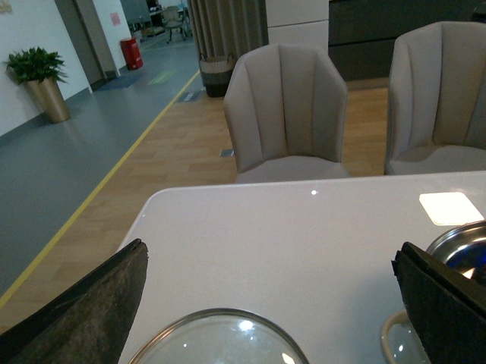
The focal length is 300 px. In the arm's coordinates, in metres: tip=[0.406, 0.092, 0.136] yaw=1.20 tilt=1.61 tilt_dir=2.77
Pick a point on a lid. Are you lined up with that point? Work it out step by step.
Lid: at (220, 341)
Going straight down, the gripper lands: below the image
Offset right in the image ≈ -0.080 m
Offset up in the image ≈ 0.169 m
Image right, in the arm's axes = (cos(yaw), sin(yaw)) = (cos(1.20), sin(1.20)) = (0.362, 0.932)
Image up, in the arm's axes = (-sin(yaw), cos(yaw)) = (-0.932, 0.362)
Move = offset right × image right + offset up × image up = -0.080 × (0.362, 0.932) + 0.169 × (-0.932, 0.362) = (-0.186, -0.013) m
Goal = tip + move = (0.406, 0.092) + (-0.186, -0.013) = (0.220, 0.079) m
Length of the move = √((-0.186)² + (-0.013)²) = 0.186 m
Lined up (within 0.02 m)? 0.186 ≥ 0.02, so no
